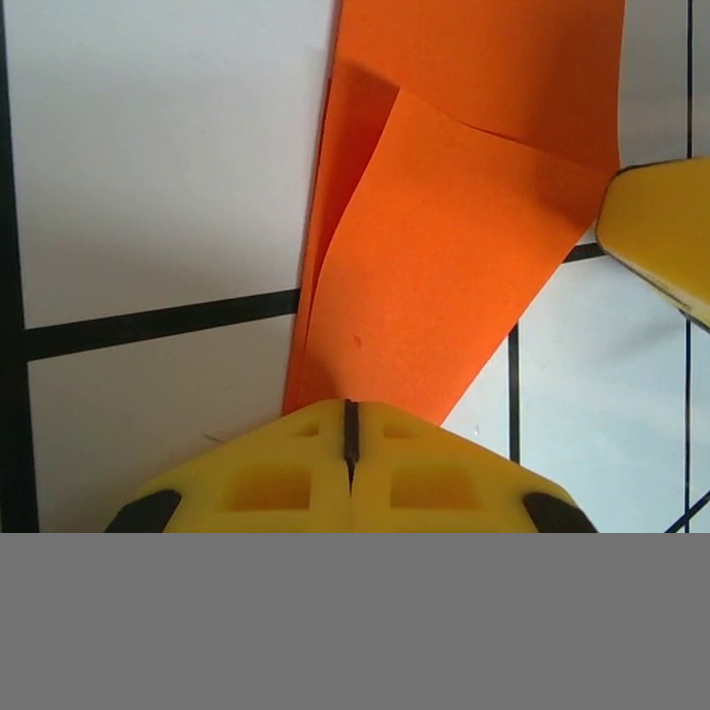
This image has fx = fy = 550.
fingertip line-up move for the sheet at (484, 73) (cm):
right by 2.8, up by 5.0
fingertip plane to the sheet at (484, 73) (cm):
5.2
